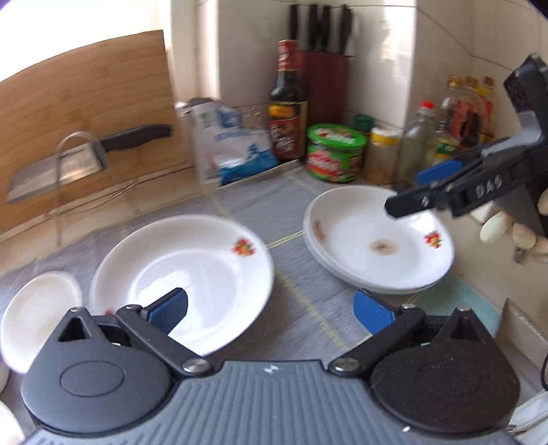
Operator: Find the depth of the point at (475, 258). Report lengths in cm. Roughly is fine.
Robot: 28 cm.
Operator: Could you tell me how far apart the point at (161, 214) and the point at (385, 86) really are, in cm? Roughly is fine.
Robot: I'd say 45 cm.
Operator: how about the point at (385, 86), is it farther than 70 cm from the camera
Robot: No
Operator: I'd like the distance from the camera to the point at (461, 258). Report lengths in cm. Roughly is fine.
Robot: Around 28 cm.
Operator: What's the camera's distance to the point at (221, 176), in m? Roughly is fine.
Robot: 0.41 m, roughly.
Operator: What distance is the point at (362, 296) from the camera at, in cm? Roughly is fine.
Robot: I'd estimate 12 cm.
